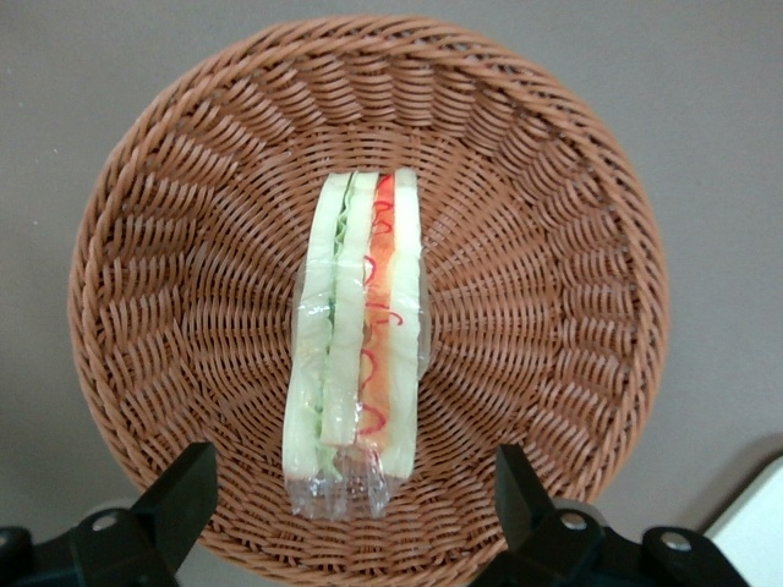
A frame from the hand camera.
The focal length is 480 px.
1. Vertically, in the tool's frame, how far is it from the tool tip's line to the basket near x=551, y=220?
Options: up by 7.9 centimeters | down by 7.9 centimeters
up by 7.9 centimeters
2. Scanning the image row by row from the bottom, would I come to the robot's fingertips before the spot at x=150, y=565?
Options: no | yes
no
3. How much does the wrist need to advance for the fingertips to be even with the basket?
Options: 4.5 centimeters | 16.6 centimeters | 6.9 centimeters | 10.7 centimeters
10.7 centimeters
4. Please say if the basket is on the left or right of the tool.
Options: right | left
right
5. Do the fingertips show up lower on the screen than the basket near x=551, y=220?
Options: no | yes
yes
